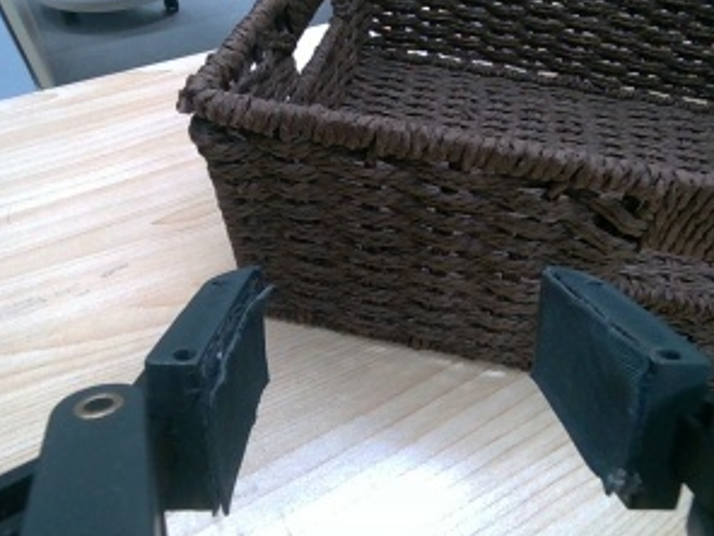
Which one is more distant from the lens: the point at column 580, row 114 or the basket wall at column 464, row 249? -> It would be the point at column 580, row 114.
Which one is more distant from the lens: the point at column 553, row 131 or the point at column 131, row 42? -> It would be the point at column 131, row 42.
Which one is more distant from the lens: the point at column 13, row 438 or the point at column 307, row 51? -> It would be the point at column 307, row 51.
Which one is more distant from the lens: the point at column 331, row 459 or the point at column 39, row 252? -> It would be the point at column 39, row 252.
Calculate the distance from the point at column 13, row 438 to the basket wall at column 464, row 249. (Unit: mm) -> About 202 mm apart.
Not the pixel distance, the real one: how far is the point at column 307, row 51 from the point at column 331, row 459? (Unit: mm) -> ~347 mm
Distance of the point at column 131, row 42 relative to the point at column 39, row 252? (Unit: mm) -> I'd say 1587 mm.
